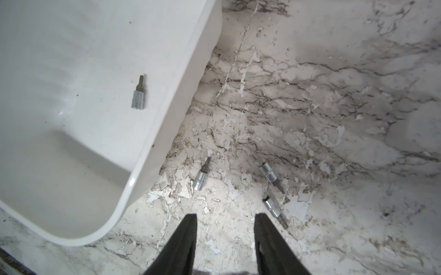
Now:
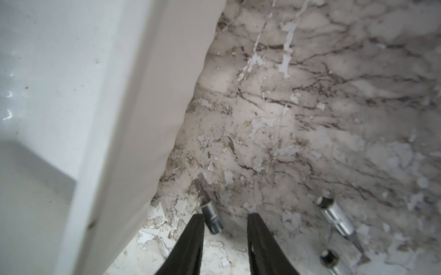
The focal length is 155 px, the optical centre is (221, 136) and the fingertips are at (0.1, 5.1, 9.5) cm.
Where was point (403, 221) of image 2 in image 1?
[304, 175]
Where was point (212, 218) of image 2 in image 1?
[201, 179]
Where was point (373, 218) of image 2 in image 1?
[289, 174]
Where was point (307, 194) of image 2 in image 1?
[254, 162]
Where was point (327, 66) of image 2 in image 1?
[262, 91]
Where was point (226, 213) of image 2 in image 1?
[207, 176]
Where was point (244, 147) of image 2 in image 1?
[219, 135]
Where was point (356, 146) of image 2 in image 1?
[278, 133]
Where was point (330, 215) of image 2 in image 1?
[263, 169]
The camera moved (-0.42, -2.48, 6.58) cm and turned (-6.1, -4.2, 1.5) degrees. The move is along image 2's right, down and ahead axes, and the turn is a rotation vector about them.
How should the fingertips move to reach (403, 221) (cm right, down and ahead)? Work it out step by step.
Match in image 1: (304, 175)
Lens distortion: small
With the camera's turn undone = (304, 175) rotated by (6.1, 4.2, -1.5) degrees = (318, 157)
Parallax in x = 318 - 403 = -85 px
Pixels from centre = 318 - 221 = 97 px
Depth = (focal length * move right - pixels from centre * move ahead) / parallax = (155 * (-0.42) - 97 * 6.58) / (-85) = (-65.1 - 638.26) / (-85) = -703.36 / (-85) = 8.3 cm
Right of the camera: about 9.8 cm
Down from the camera: about 4.3 cm
From the fingertips = (right, down, depth) - fingertips = (9.8, 4.3, 8.3) - (0.1, 5.1, 9.5) = (9.7, -0.8, -1.2) cm
If I closed now, would that point be between the fingertips? no
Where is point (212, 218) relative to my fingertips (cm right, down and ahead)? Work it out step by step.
Match in image 1: (201, 179)
Lens distortion: small
With the camera's turn undone = (201, 179) rotated by (6.1, 4.2, -1.5) degrees = (214, 162)
Parallax in y = 162 - 218 = -56 px
Pixels from centre = 162 - 136 = 26 px
Depth = (focal length * move down - pixels from centre * move ahead) / parallax = (155 * (-2.48) - 26 * 6.58) / (-56) = (-384.4 - 171.08) / (-56) = -555.48 / (-56) = 9.9 cm
Right of the camera: about -0.6 cm
Down from the camera: about 4.9 cm
From the fingertips = (right, down, depth) - fingertips = (-0.6, 4.9, 9.9) - (0.1, 5.1, 9.5) = (-0.7, -0.2, 0.4) cm
If I closed now, would that point be between the fingertips? yes
